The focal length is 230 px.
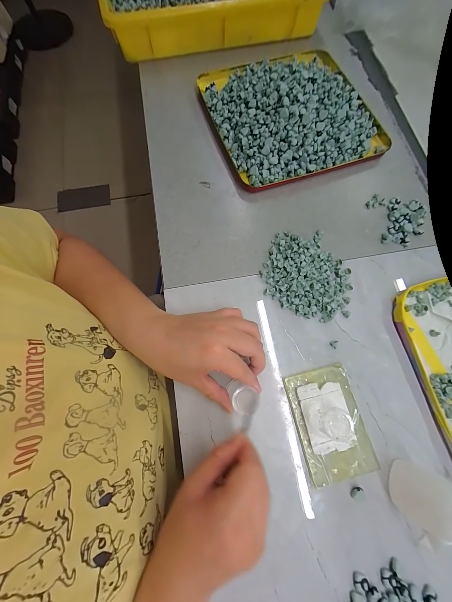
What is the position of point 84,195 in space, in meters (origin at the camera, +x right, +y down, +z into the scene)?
(-0.806, -0.599, 1.302)

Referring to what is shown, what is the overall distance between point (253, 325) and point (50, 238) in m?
0.27

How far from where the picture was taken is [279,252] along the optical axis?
296 mm

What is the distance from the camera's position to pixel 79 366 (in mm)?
188

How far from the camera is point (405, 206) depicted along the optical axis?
0.32 m

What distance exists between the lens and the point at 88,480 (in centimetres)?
16.7

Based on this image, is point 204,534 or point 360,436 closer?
point 204,534

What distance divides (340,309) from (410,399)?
0.12 m

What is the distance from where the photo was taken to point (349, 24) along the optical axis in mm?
417

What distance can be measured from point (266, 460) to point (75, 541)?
16.4 cm

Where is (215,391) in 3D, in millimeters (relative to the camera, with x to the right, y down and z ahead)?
(-11, 91, 230)

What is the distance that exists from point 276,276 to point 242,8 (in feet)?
1.36

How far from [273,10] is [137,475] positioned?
0.64 meters

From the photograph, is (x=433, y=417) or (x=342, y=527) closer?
(x=342, y=527)

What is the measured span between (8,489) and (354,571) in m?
0.29

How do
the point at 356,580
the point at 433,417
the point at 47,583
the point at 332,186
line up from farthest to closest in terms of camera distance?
the point at 332,186 → the point at 433,417 → the point at 356,580 → the point at 47,583

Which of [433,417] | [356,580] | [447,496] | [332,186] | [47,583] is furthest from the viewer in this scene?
[332,186]

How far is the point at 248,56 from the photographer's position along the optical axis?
1.396 ft

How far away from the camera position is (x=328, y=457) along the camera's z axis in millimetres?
232

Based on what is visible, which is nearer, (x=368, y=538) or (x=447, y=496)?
(x=447, y=496)

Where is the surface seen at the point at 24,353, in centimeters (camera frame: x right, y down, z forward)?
(-14.5, 3.8, 16.5)

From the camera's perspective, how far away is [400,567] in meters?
0.21

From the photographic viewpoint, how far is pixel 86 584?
143mm
